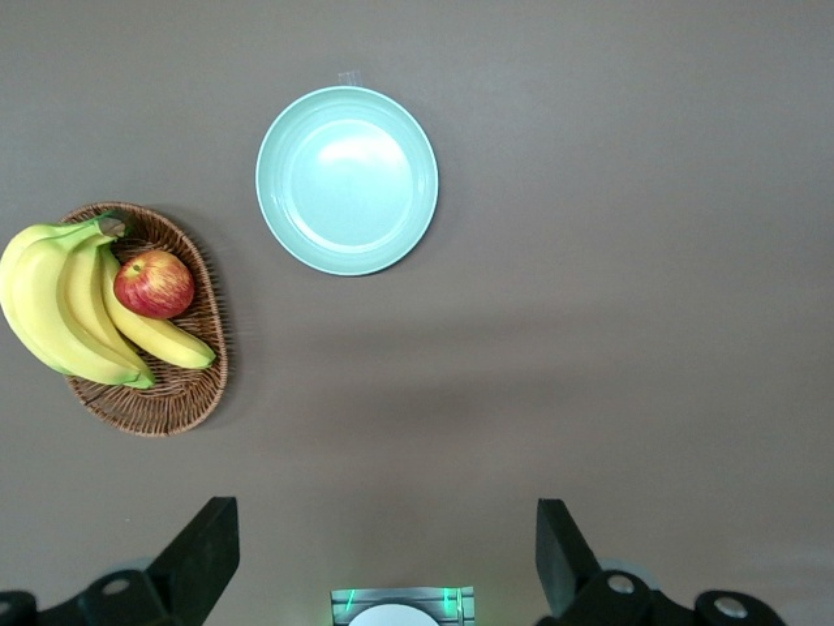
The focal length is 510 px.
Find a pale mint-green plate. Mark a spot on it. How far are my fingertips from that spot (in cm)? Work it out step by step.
Where the fingertips would meet: pixel (389, 509), depth ≈ 16.4 cm
Pale mint-green plate: pixel (348, 179), depth ≈ 55.9 cm
Ahead = object depth − fingertip depth = 55.9 − 16.4 = 39.5 cm
Right of the fingertips ≈ -7.0 cm
Down from the fingertips ≈ -21.6 cm
Straight-line distance = √(ahead² + right² + down²) = √(39.5² + (-7.0)² + (-21.6)²) = 45.6 cm
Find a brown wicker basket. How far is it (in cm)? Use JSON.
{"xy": [171, 403], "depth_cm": 61.8}
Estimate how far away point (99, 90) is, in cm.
55.4
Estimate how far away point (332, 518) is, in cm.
66.2
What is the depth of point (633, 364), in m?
0.60
